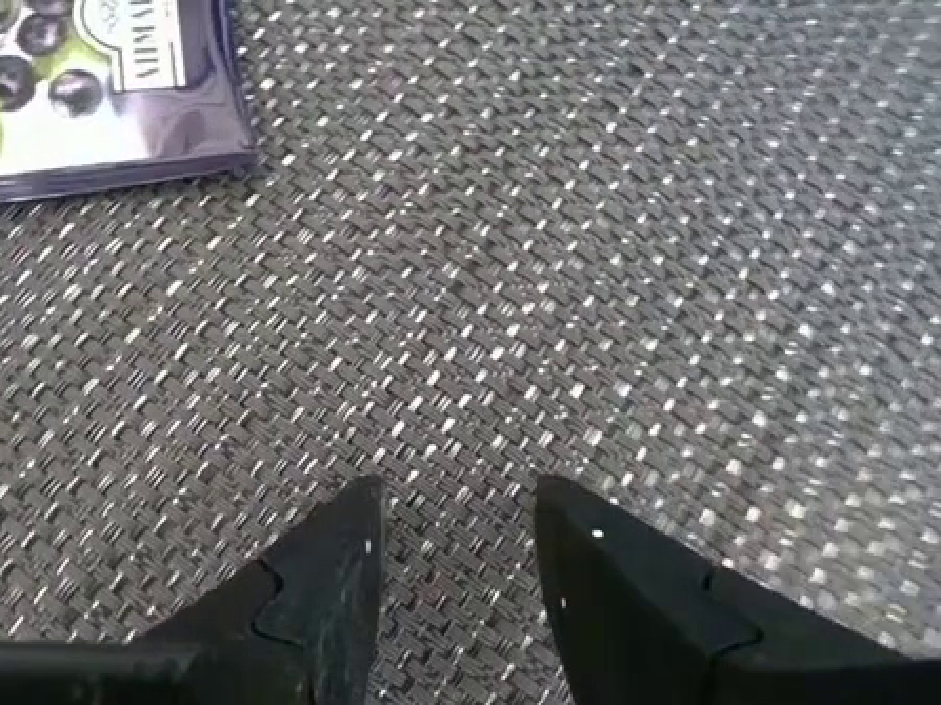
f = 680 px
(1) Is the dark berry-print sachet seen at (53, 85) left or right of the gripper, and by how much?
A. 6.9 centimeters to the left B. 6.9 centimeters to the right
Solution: A
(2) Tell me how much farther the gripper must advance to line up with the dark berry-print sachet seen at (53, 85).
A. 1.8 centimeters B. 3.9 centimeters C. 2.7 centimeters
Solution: B
